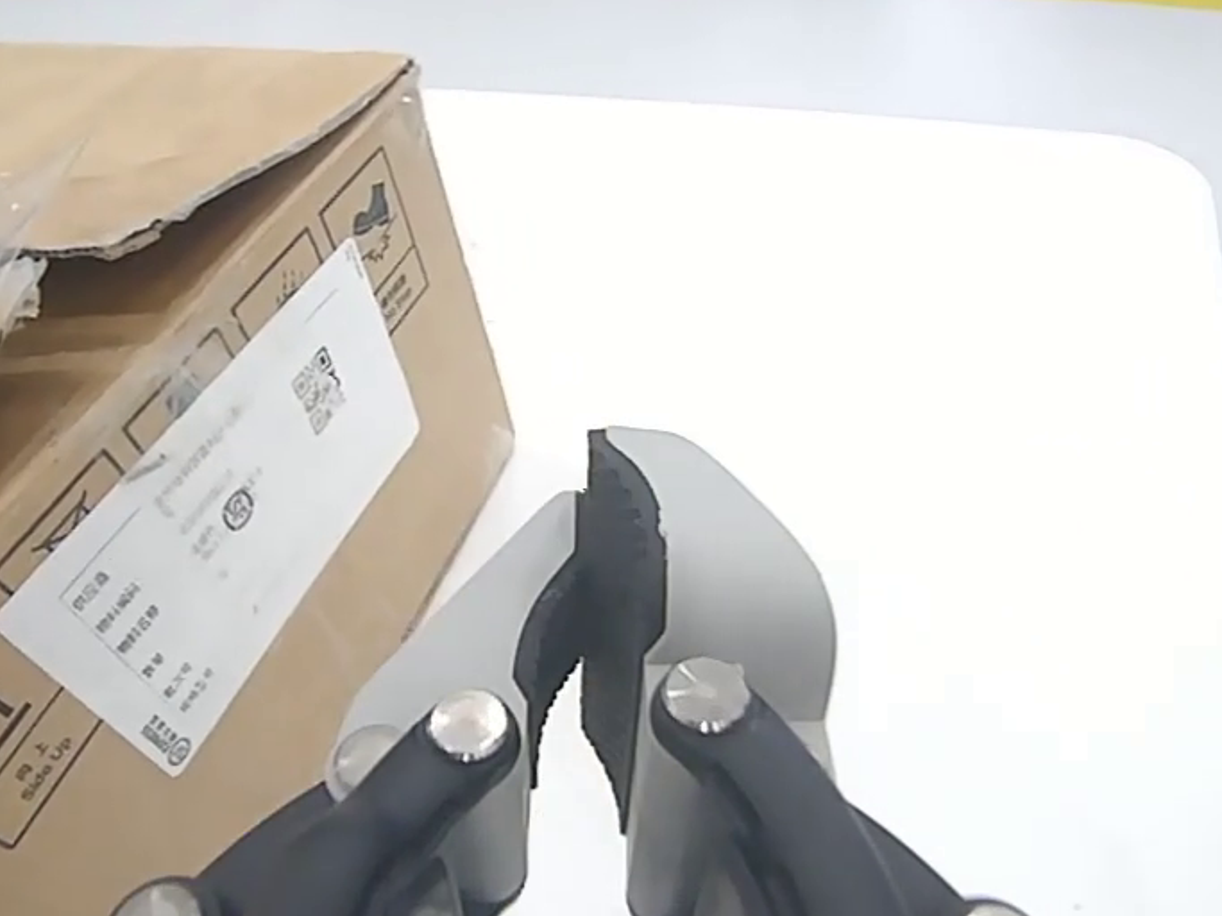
### The camera defines the axes x right, y down, z forward. What's the position of the white shipping label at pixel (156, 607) relative to it in cm?
-10.0, 2.3, 19.9

